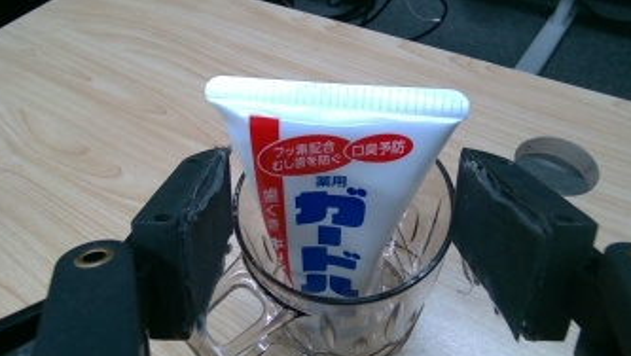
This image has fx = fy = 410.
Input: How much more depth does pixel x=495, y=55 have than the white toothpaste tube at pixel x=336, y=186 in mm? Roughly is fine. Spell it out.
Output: One thousand two hundred fourteen millimetres
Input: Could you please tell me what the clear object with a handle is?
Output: It is a transparent mug.
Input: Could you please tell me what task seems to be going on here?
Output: Placing or picking up something with a gripper.
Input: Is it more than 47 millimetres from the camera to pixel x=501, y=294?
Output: Yes
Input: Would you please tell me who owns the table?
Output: I can't tell from the photo.
